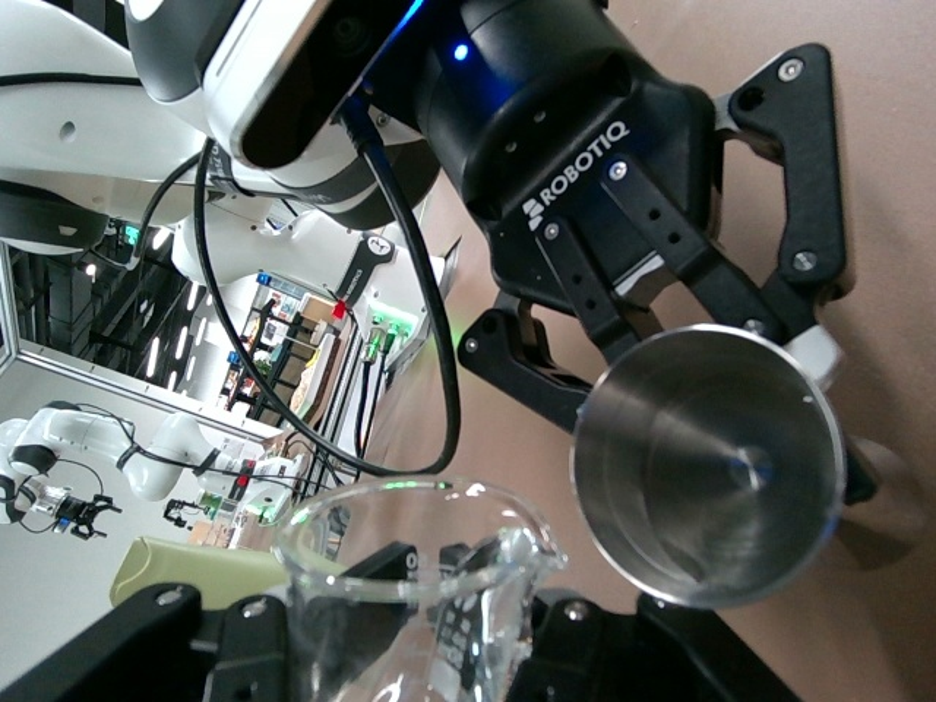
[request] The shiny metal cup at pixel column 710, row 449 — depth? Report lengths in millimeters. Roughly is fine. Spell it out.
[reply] one hundred forty-two millimetres
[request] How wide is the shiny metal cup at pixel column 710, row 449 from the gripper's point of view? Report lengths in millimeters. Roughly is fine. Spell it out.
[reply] sixty-one millimetres
